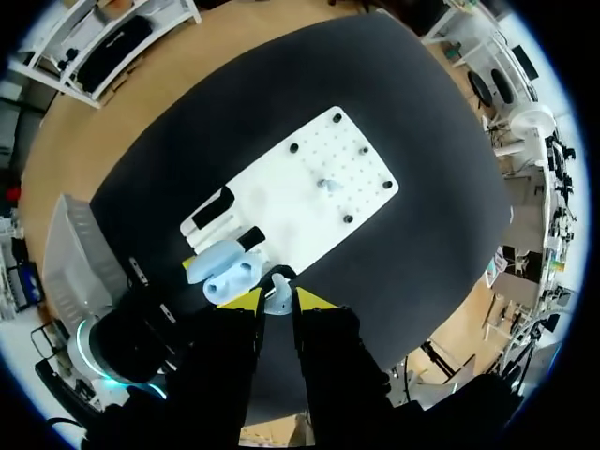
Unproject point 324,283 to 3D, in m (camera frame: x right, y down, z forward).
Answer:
(0.055, 0.095, 0.277)

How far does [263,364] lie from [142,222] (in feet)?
1.051

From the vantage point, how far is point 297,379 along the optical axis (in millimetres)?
286

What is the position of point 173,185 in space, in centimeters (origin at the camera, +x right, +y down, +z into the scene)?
(-17.2, -5.1, 26.3)

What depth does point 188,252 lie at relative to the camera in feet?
0.881

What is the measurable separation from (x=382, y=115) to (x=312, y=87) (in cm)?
12.4

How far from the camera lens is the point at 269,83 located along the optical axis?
262mm

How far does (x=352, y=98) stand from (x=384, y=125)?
67mm

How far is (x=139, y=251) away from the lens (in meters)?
0.266

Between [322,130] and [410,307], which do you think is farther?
[410,307]

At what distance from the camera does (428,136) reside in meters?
0.272

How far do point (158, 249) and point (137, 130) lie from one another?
22.0 centimetres

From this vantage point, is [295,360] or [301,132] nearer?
[301,132]

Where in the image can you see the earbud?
(277, 297)

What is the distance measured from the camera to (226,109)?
261mm

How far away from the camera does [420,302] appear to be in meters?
0.288

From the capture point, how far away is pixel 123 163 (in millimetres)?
258
